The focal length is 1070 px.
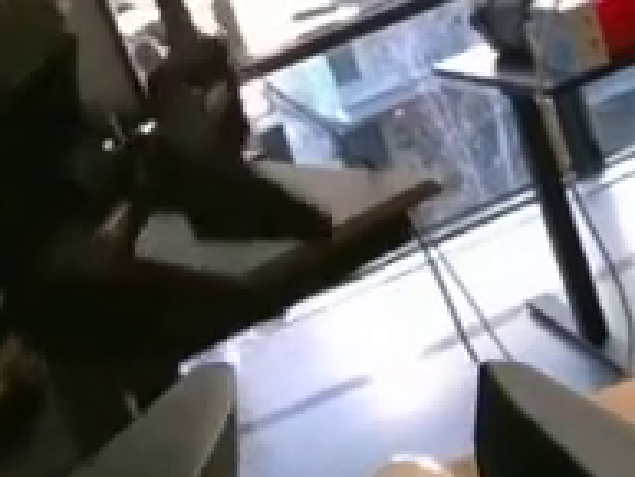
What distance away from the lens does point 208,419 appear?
0.089 m

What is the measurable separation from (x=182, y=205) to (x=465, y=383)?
249.3cm

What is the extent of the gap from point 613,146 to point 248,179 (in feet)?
11.791

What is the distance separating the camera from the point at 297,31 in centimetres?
363.1

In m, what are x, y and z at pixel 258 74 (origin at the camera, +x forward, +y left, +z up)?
(3.607, 0.205, 0.559)

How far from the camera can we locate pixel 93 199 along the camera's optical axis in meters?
0.377

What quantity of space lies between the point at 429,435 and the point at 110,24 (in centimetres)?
184.2

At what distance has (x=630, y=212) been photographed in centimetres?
359.7

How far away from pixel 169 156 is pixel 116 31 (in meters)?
0.651

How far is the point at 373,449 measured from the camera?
2.671m

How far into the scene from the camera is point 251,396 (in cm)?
320.3

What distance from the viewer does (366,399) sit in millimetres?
2922

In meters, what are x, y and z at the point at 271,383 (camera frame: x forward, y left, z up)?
(3.247, 0.144, -0.438)

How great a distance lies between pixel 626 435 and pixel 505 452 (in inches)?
0.49

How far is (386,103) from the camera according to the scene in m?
3.691

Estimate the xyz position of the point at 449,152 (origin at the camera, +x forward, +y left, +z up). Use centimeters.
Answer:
(376.2, -45.6, 30.1)

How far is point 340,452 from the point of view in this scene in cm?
270.4
